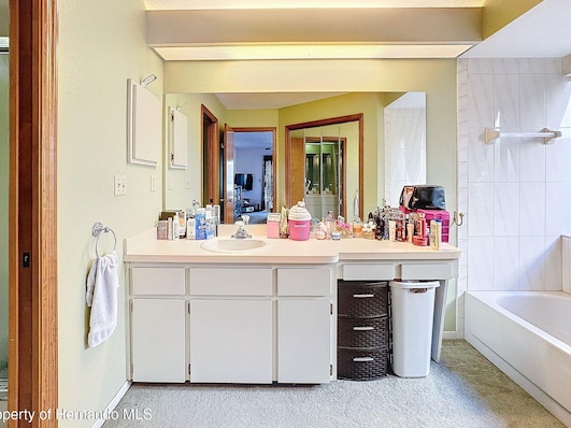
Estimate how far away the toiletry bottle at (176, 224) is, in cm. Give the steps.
Endpoints: (176, 212), (176, 240)
Actual size ≈ 20.1 cm
Apparent size = 240 - 212 = 28 px
Focal length ≈ 340 px
Depth = focal length × actual size / apparent size = 340 × 20.1 / 28 = 244.1 cm
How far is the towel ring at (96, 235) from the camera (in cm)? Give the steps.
Endpoints: (99, 222), (99, 256)
Actual size ≈ 17.4 cm
Apparent size = 256 - 222 = 34 px
Depth = focal length × actual size / apparent size = 340 × 17.4 / 34 = 174.0 cm
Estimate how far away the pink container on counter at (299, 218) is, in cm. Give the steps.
Endpoints: (299, 201), (299, 241)
Actual size ≈ 28.7 cm
Apparent size = 241 - 201 = 40 px
Depth = focal length × actual size / apparent size = 340 × 28.7 / 40 = 243.9 cm
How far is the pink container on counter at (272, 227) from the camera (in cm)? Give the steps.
Endpoints: (273, 212), (272, 238)
Actual size ≈ 19.5 cm
Apparent size = √((273 - 272)² + (238 - 212)²) = 26 px
Depth = focal length × actual size / apparent size = 340 × 19.5 / 26 = 255.0 cm
